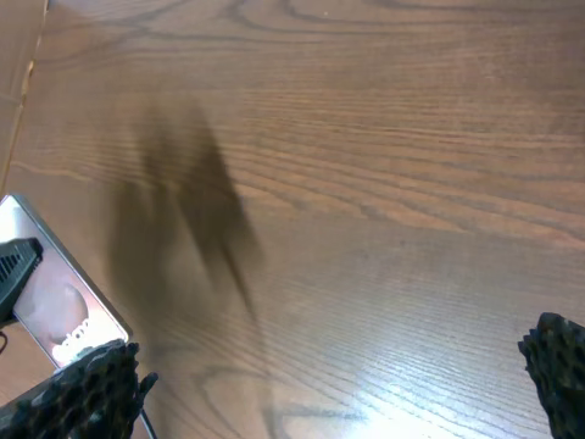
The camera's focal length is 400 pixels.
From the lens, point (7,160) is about 80.2cm away.
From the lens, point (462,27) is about 35.8cm away.
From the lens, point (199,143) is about 52.3cm away.
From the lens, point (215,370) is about 45.8cm away.
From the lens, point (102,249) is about 60.2cm away.
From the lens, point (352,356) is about 37.1cm away.
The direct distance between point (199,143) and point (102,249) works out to 22.7cm.
